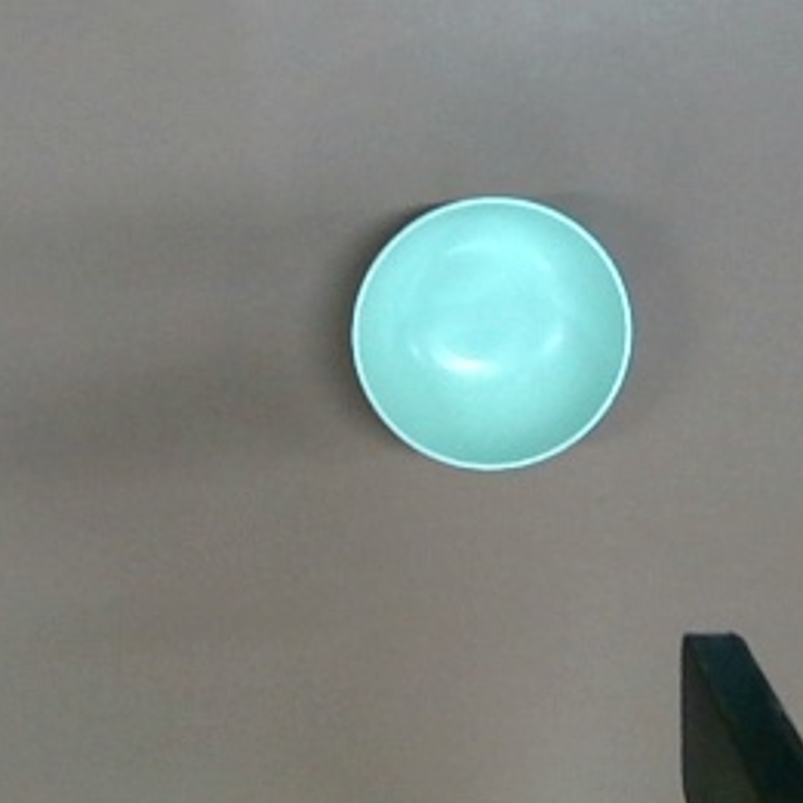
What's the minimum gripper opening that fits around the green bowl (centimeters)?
~14cm

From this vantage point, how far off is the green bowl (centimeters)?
~61cm

